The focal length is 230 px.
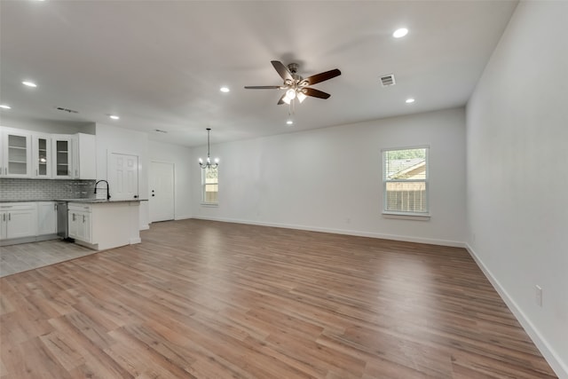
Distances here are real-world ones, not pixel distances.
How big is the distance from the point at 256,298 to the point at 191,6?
2.91 meters

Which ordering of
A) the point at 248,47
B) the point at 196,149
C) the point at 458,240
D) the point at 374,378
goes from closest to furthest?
the point at 374,378, the point at 248,47, the point at 458,240, the point at 196,149

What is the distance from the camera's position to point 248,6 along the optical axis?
207 centimetres

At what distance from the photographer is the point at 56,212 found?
17.9 ft

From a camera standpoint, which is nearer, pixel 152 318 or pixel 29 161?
pixel 152 318

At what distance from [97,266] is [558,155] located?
5284 mm

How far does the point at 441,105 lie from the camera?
15.0ft

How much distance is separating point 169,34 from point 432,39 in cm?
284

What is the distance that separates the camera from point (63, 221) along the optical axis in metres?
5.40

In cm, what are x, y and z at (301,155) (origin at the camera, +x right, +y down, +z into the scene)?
(50, -97, 671)

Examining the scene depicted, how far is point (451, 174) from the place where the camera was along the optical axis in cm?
479

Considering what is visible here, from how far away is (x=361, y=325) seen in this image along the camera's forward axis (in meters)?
2.04

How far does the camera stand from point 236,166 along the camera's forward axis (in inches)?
317

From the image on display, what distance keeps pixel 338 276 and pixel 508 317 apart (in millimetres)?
1685

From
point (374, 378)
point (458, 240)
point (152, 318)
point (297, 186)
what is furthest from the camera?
point (297, 186)

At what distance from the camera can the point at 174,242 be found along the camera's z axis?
203 inches

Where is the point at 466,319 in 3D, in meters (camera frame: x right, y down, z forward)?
(1.67, 1.19, 2.12)

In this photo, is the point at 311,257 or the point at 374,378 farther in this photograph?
the point at 311,257

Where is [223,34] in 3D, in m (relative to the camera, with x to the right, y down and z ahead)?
(-0.64, -1.64, 2.45)

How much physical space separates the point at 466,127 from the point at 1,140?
9.48 meters

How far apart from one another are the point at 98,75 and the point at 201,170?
18.7ft

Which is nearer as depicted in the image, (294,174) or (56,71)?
(56,71)

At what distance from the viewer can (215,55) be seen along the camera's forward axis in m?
2.84
